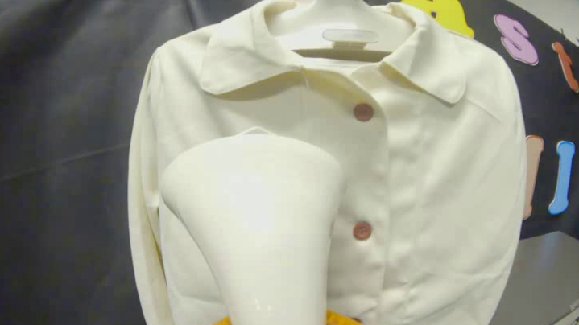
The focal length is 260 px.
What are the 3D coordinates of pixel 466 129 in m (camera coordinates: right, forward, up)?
(0.152, 0.190, 0.039)

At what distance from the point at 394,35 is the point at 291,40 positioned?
0.09 meters

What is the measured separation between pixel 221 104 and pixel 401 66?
0.15 m

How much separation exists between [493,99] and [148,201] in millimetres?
357

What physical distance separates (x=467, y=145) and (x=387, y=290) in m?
0.16

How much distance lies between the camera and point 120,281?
31.6cm

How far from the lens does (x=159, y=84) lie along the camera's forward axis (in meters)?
0.23

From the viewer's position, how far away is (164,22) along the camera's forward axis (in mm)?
459

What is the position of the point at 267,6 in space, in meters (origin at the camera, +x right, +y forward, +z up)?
(-0.019, 0.206, 0.172)

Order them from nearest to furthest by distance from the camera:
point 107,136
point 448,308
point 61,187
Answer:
point 448,308
point 61,187
point 107,136

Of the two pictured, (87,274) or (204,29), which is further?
(87,274)

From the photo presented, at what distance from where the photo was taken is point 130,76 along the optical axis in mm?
392

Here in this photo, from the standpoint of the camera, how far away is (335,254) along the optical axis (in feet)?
0.64

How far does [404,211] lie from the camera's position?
0.632 ft

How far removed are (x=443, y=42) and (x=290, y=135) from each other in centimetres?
18.8

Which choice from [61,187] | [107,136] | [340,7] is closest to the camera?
[340,7]

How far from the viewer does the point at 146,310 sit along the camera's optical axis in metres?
0.22

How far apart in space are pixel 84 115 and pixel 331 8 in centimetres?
37.9

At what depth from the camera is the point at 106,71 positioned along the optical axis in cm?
35.0

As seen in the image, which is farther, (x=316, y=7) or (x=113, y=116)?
(x=113, y=116)

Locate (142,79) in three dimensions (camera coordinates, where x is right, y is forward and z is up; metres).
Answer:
(-0.268, 0.413, 0.188)

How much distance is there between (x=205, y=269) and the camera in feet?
0.66

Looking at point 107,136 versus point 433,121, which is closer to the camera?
point 433,121
